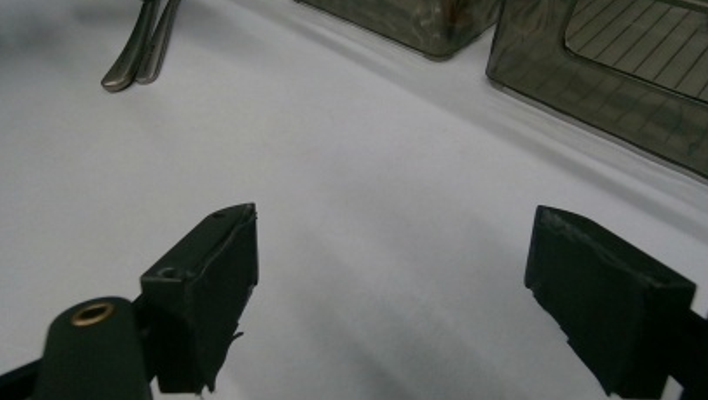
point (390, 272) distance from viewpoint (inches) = 5.6
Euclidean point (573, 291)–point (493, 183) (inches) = 3.6
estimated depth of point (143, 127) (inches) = 8.3
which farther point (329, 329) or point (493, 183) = point (493, 183)
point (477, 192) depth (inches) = 6.4
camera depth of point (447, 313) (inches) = 5.2
